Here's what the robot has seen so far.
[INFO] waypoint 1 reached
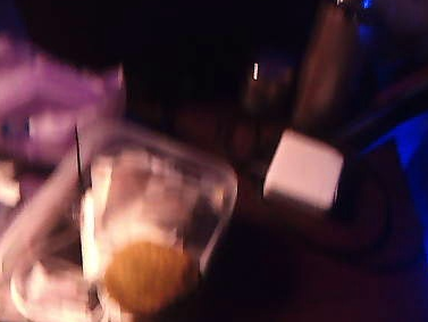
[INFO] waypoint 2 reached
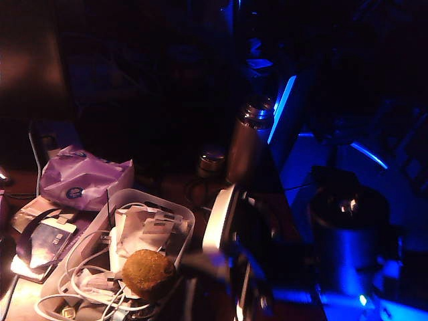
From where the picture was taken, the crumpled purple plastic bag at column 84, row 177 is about 21.3 in away.
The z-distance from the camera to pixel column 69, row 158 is 22.0 in.
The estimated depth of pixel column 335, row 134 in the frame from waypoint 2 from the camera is 67.3 in.
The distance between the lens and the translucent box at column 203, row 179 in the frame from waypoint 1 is 18.0 in.
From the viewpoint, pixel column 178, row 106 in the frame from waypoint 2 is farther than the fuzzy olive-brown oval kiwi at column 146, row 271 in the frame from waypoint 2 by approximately 19.3 in.
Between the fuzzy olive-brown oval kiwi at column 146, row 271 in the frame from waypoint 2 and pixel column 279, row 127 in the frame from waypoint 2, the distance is 25.5 in.
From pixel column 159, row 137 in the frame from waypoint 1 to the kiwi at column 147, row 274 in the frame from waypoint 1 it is 10.1 in.
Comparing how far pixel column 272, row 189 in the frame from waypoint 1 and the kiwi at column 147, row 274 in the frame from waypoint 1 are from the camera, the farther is pixel column 272, row 189 in the frame from waypoint 1.
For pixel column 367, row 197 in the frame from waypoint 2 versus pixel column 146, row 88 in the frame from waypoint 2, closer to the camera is pixel column 367, row 197 in the frame from waypoint 2.
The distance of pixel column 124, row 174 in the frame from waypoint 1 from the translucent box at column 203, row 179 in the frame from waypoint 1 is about 2.7 in.
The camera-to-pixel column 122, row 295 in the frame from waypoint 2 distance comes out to 16.6 in.
